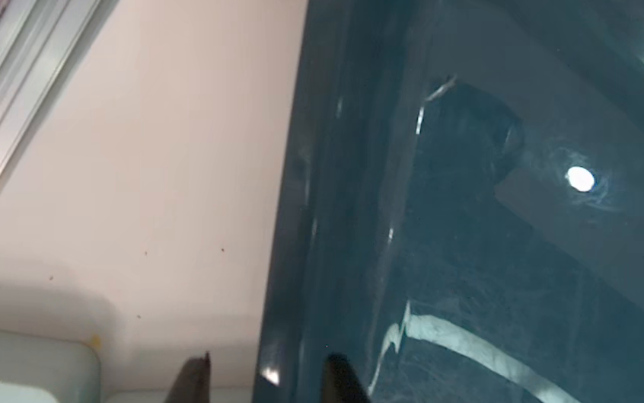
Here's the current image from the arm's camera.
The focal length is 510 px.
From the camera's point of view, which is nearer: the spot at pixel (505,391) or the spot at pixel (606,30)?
the spot at pixel (606,30)
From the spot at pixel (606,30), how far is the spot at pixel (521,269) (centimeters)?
6.8 cm
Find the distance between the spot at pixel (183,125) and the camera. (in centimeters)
16.4 cm
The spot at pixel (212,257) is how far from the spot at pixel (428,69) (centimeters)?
9.0 cm
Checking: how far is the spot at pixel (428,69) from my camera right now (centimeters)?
15.0 cm
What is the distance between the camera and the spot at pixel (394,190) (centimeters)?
16.1 cm
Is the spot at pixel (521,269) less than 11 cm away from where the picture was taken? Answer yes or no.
no
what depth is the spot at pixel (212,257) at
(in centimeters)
17.6 cm
